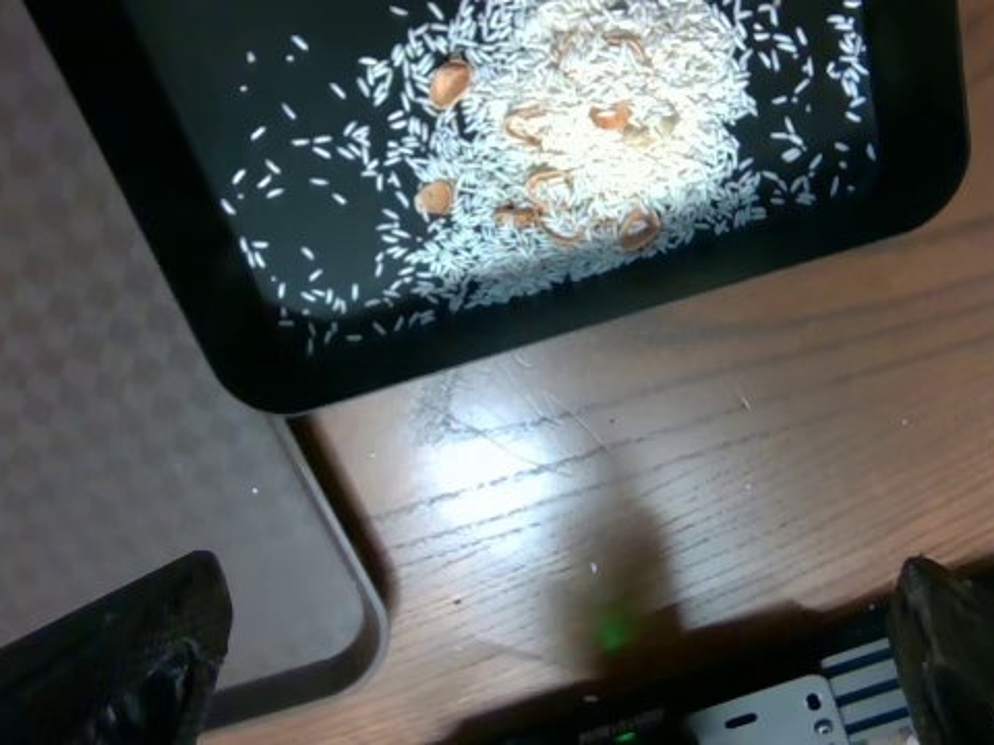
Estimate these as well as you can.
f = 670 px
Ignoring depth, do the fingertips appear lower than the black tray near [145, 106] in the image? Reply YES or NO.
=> YES
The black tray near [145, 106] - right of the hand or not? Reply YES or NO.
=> NO
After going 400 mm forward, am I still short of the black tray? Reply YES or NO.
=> NO
